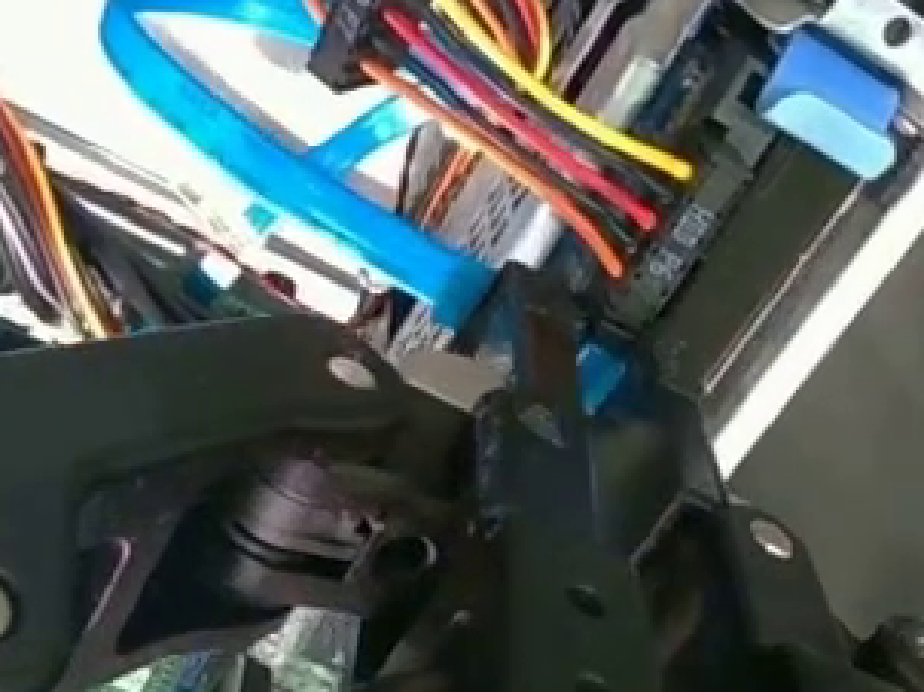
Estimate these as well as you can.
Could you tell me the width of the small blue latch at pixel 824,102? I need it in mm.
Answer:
About 16 mm.
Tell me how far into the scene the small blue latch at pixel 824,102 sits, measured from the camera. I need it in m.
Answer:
About 0.142 m.
